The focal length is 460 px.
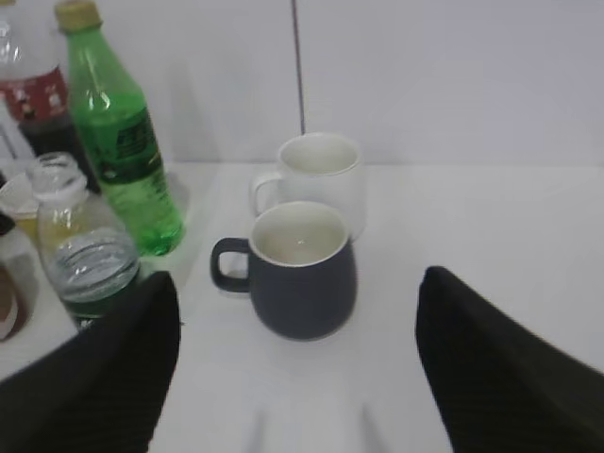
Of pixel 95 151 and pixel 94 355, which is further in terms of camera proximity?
pixel 95 151

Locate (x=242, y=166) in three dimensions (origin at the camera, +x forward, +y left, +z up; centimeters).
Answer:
(58.5, 7.8, 5.4)

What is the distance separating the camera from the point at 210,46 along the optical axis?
0.51 meters

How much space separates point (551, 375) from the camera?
72 millimetres

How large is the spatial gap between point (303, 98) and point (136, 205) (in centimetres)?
22.7

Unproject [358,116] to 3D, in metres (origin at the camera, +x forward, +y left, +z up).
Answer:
(0.538, -0.063, 0.108)

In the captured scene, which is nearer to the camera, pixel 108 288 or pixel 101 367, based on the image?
pixel 101 367

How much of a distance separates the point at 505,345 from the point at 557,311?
34.3cm

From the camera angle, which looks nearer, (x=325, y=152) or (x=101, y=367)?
(x=101, y=367)

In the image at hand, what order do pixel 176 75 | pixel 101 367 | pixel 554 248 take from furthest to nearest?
1. pixel 176 75
2. pixel 554 248
3. pixel 101 367

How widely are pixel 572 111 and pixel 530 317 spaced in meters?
0.25

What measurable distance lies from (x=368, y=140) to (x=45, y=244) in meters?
0.37

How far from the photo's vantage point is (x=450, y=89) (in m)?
0.50

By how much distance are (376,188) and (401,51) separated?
5.82 inches

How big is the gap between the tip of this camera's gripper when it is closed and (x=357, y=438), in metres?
0.23

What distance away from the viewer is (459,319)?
9.3cm

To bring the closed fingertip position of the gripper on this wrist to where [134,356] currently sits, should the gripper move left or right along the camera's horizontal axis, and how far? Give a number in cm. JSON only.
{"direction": "left", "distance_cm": 3.3}

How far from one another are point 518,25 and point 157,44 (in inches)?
14.76

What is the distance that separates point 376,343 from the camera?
0.36 metres

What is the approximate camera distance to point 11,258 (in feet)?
1.54

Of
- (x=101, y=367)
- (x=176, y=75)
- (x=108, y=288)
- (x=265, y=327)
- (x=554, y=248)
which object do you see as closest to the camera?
(x=101, y=367)

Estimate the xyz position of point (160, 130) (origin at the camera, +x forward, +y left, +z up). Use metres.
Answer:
(0.585, 0.180, 0.099)

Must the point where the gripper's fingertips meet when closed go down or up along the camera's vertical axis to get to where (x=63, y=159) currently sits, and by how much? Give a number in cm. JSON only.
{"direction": "up", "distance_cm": 5.7}

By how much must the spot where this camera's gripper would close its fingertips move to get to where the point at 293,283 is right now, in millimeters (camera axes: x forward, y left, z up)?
(205, 7, -27)

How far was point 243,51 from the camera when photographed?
50.7cm

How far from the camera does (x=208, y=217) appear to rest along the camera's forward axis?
1.655ft

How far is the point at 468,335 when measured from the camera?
0.291 feet
